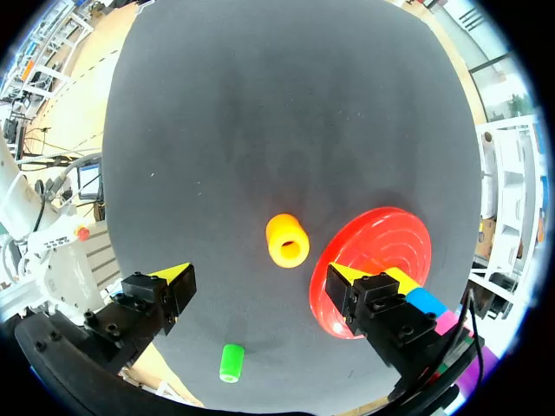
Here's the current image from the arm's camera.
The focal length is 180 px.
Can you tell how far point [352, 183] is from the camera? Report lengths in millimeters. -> 163 mm
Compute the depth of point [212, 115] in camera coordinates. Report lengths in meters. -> 0.157 m
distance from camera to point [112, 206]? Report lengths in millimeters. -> 166 mm
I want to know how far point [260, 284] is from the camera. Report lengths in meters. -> 0.173 m
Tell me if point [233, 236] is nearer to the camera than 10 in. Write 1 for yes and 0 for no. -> 1
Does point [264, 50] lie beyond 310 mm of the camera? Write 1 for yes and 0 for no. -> 0
